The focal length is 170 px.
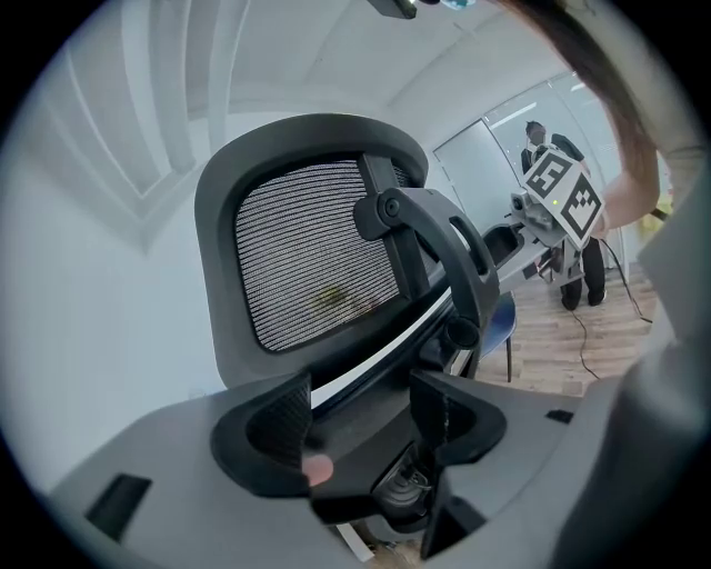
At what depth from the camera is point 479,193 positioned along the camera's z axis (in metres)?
1.80

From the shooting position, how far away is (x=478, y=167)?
1644mm

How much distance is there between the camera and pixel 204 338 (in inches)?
21.78

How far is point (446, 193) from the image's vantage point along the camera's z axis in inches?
74.74

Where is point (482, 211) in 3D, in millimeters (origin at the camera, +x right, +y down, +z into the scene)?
(1719, -1011, 1876)

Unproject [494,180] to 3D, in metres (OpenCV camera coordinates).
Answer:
(1.751, -1.335, 1.567)

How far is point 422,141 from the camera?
6.306 feet

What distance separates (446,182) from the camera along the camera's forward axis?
1.97 meters

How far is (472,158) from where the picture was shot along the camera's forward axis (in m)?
1.64

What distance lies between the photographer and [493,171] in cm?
152.3

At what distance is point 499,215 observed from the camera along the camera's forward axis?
5.645ft

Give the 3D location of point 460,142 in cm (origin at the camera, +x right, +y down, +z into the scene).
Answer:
(138.9, -192.3, 163.5)
